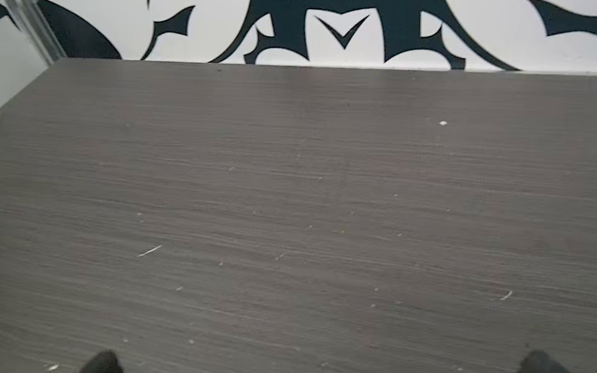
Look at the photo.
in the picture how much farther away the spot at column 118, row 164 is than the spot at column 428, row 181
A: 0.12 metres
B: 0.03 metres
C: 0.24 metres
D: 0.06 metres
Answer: A
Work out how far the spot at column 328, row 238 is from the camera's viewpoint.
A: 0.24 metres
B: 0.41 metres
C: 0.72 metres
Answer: B
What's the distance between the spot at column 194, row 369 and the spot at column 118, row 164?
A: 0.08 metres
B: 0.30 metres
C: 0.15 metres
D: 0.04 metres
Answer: B
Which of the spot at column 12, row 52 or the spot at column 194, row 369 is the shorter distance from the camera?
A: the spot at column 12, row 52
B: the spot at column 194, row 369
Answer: B
